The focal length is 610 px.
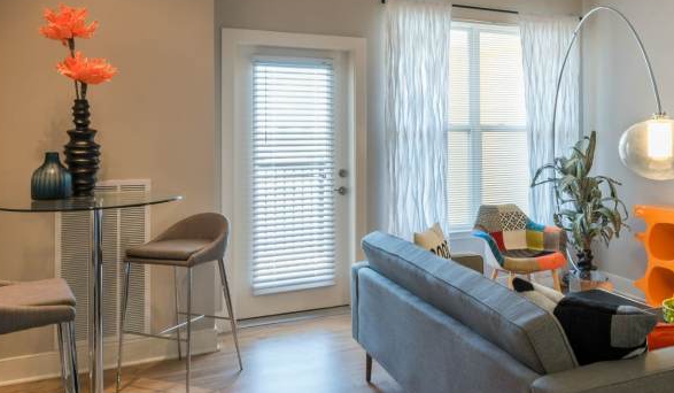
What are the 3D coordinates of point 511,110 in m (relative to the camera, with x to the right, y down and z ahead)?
(1.55, -0.75, 5.21)

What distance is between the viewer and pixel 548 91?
520 centimetres

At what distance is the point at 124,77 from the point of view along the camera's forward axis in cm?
376

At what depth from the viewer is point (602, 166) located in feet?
17.3

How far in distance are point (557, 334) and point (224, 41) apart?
328 cm

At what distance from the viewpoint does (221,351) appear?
4040 millimetres

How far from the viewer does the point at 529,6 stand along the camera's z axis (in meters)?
5.19

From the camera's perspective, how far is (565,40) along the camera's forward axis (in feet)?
17.3

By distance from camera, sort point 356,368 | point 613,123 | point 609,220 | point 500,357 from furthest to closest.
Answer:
point 613,123 > point 609,220 > point 356,368 > point 500,357

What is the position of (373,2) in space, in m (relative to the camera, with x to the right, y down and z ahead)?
(0.31, -1.49, 4.73)

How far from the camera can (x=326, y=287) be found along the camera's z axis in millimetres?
4805

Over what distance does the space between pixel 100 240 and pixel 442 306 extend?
167 cm

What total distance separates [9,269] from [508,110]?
3.81m

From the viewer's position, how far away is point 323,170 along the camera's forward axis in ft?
15.5

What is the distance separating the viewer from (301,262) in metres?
4.72

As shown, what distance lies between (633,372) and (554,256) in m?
2.63

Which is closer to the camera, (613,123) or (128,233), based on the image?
(128,233)

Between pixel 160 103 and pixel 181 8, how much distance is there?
60cm

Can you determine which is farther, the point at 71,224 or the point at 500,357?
the point at 71,224

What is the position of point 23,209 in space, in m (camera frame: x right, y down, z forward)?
(-1.23, 0.06, 2.64)

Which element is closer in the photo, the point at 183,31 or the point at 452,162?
the point at 183,31

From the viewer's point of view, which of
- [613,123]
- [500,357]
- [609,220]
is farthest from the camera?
[613,123]

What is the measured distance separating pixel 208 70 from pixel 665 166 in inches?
106
